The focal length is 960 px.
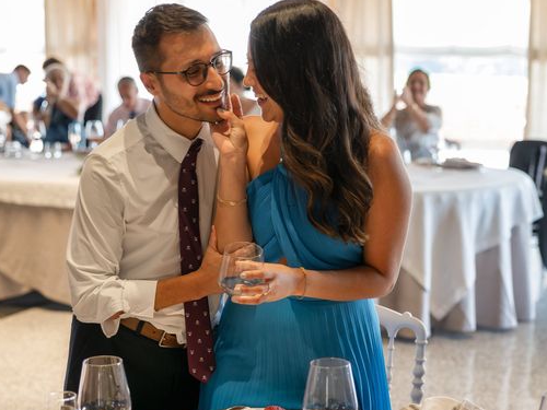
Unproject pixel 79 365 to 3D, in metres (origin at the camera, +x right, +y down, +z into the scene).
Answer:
(-0.47, 0.39, 2.32)

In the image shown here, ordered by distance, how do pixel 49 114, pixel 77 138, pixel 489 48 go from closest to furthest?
pixel 77 138 → pixel 49 114 → pixel 489 48

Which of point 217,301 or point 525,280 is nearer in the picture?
point 217,301

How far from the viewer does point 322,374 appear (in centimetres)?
148

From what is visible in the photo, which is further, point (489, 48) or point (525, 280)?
point (489, 48)

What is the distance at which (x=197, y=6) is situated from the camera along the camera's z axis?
1272 centimetres

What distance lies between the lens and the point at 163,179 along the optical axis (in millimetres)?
2226

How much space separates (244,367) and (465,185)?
344 centimetres

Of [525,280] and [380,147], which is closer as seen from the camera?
[380,147]

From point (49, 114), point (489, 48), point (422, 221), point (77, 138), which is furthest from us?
point (489, 48)

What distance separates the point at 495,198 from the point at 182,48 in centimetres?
357

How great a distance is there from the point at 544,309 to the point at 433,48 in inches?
266

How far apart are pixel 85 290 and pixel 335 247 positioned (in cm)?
56

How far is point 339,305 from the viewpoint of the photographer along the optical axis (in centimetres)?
217

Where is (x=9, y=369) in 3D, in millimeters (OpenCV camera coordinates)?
(-1314, 816, 4735)

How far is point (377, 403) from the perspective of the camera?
2.23 metres

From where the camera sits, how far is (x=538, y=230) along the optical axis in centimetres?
662

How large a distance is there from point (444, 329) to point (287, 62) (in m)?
3.73

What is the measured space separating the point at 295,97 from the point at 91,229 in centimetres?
55

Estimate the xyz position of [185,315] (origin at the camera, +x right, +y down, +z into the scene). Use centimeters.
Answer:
(-20, 25, 220)

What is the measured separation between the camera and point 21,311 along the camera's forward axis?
586cm

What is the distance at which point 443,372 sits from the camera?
4773mm

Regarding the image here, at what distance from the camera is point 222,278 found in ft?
5.78
